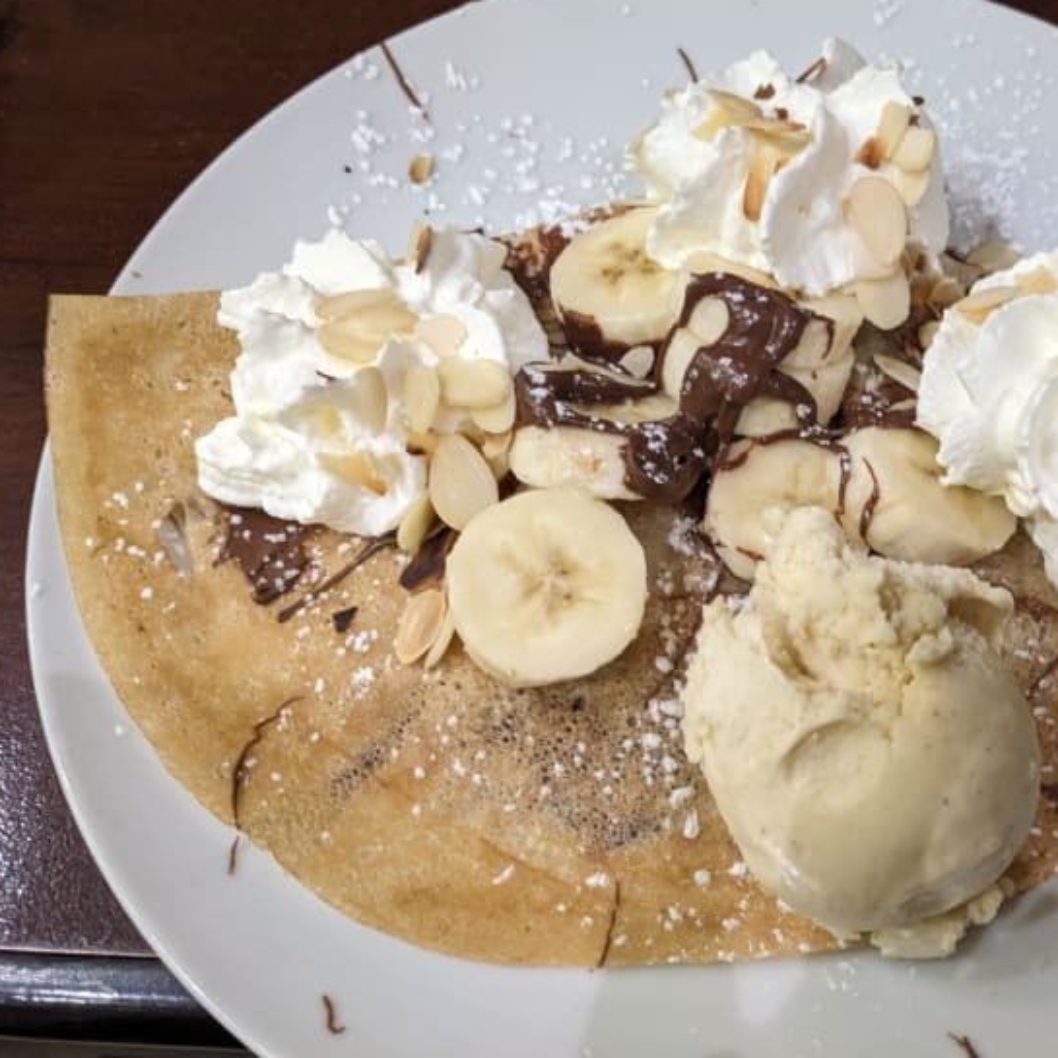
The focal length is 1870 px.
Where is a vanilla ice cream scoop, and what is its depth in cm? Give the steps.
Location: (862, 730)
Opposite edges: (789, 513), (940, 948)
Apparent size = sqrt((940 - 789)^2 + (948 - 513)^2) = 460 px
Actual size ≈ 7.3 cm
Depth = focal length * actual size / apparent size = 1870 * 7.3 / 460 = 29.7 cm
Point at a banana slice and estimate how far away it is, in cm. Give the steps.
Location: (546, 587)
Opposite edges: (459, 635), (635, 538)
Apparent size = sqrt((635 - 459)^2 + (635 - 538)^2) = 201 px
Actual size ≈ 3.5 cm
Depth = focal length * actual size / apparent size = 1870 * 3.5 / 201 = 32.6 cm
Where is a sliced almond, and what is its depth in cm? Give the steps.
Location: (461, 482)
Opposite edges: (453, 435), (462, 529)
Apparent size = sqrt((462 - 453)^2 + (529 - 435)^2) = 94 px
Actual size ≈ 1.6 cm
Depth = focal length * actual size / apparent size = 1870 * 1.6 / 94 = 31.8 cm
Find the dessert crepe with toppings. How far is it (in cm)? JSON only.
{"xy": [600, 744], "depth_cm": 32.9}
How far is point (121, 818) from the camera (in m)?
0.324
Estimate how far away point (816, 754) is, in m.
0.296
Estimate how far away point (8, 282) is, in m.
0.400
